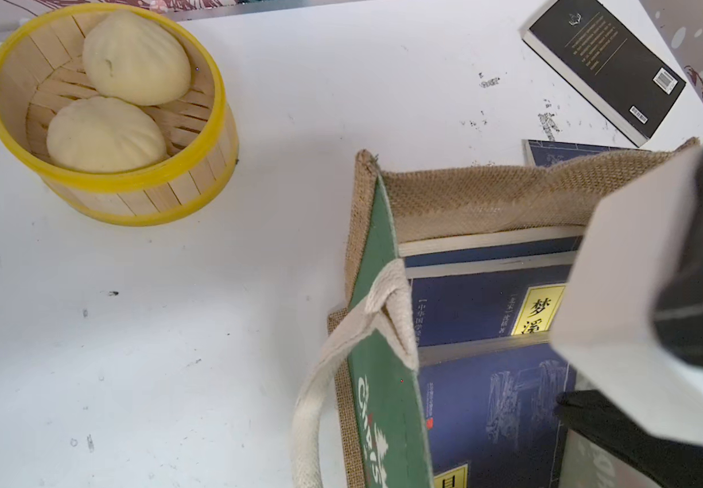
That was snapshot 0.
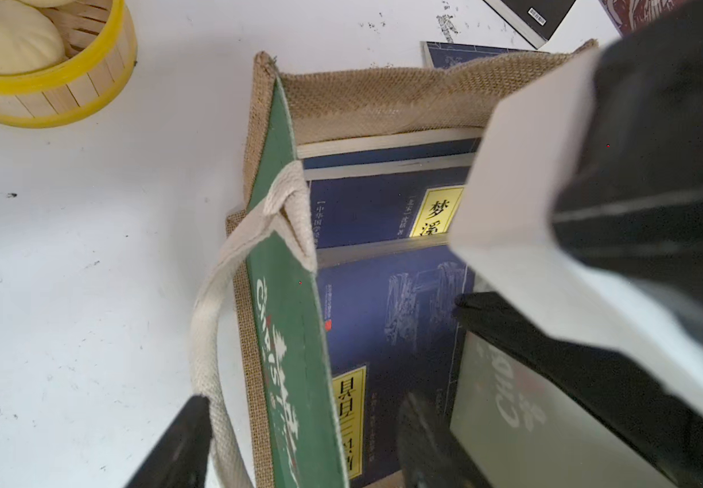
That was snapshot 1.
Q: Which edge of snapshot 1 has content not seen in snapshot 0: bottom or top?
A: bottom
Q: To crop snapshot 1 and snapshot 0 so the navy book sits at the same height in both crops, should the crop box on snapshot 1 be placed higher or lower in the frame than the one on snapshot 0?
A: higher
